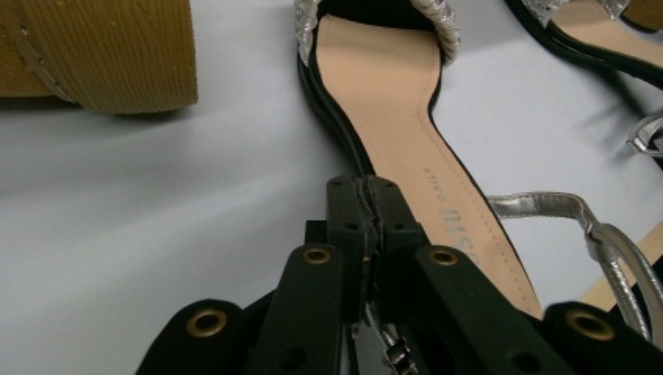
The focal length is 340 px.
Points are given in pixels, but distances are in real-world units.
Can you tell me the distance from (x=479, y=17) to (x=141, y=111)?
0.249 metres

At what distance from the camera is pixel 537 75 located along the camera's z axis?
252mm

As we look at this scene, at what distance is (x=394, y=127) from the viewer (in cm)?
15.2

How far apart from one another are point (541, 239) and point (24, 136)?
0.813 feet

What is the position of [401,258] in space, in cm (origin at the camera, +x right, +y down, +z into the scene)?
(1.6, 1.7, 8.0)

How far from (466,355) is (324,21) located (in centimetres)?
18.3

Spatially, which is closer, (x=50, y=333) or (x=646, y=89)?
(x=50, y=333)

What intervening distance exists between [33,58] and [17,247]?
2.54 inches

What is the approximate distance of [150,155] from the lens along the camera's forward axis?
0.461ft

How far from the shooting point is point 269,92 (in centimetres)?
17.1

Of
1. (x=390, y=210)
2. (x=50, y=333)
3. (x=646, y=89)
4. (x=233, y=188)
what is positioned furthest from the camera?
(x=646, y=89)

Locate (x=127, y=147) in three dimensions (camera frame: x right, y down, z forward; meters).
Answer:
(-0.084, -0.017, 0.139)

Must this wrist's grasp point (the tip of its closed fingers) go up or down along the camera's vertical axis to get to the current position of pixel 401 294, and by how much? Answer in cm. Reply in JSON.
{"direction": "down", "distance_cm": 1.8}

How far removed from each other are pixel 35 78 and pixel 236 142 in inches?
2.82

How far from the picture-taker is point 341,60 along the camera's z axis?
7.02 inches

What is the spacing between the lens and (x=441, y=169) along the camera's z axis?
0.126 meters

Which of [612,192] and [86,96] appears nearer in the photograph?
[86,96]

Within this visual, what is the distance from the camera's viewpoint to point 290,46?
18.7cm

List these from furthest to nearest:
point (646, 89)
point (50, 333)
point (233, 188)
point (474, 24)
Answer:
point (646, 89), point (474, 24), point (233, 188), point (50, 333)

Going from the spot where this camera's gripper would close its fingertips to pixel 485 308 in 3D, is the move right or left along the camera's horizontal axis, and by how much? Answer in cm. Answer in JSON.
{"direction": "right", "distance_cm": 1.7}

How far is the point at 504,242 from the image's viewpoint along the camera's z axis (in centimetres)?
9.8

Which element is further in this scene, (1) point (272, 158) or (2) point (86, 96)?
(1) point (272, 158)

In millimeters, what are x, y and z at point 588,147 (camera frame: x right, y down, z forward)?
(182, -28, 238)

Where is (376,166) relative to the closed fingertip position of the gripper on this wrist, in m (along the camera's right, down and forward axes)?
(0.006, -0.015, 0.008)

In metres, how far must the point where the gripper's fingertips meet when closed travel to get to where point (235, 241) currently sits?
0.056

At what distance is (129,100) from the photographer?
0.369 ft

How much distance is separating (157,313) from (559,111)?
276 mm
